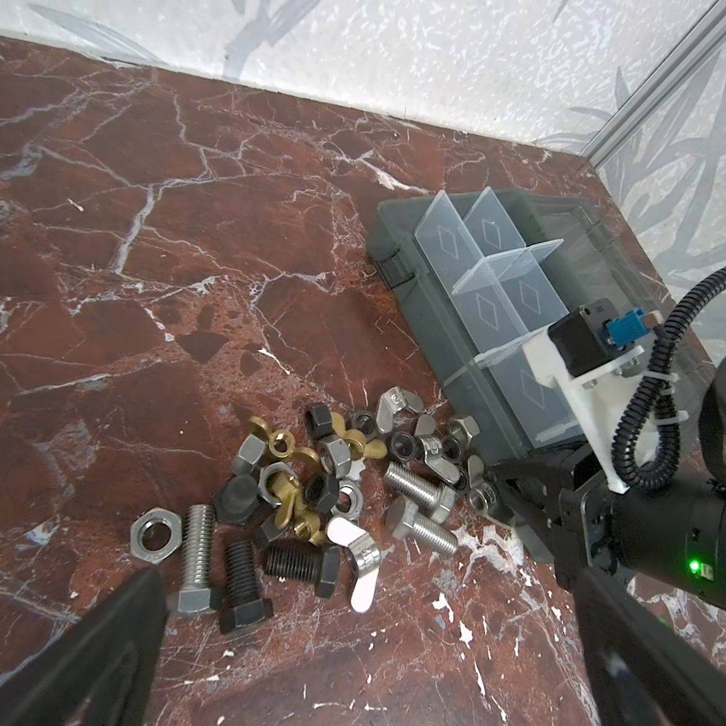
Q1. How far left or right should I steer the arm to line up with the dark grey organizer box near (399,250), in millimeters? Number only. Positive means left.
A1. -23

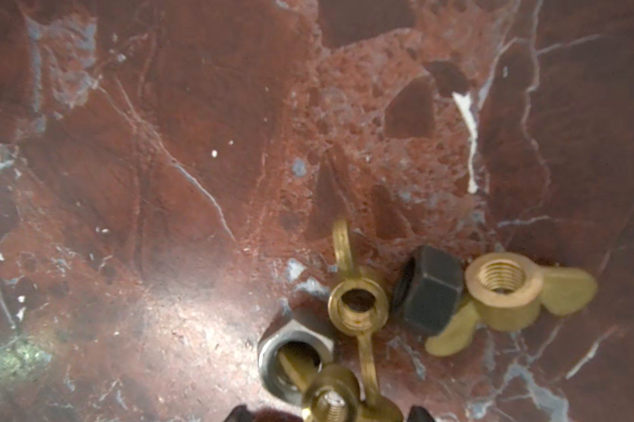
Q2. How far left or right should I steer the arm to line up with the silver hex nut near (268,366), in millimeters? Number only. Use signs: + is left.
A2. +18

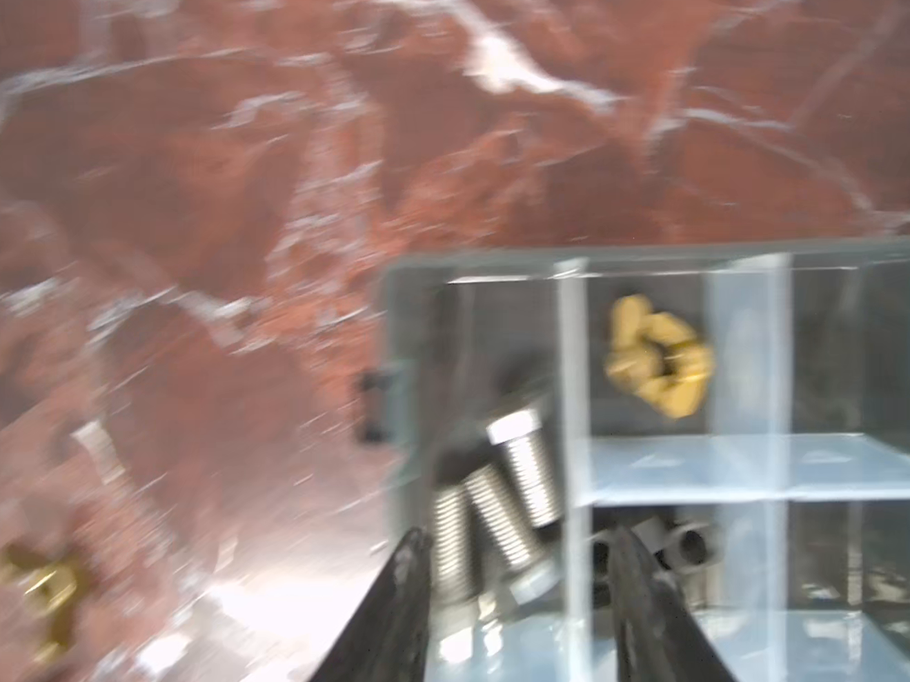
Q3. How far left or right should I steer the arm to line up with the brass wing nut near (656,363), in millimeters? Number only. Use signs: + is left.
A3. -57

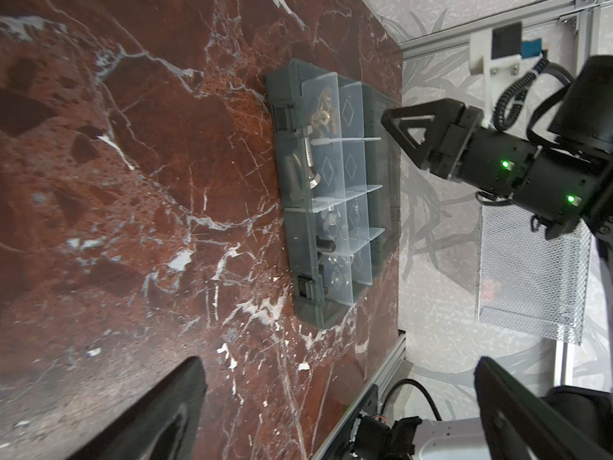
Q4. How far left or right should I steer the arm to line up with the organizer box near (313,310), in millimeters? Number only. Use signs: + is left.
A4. +35

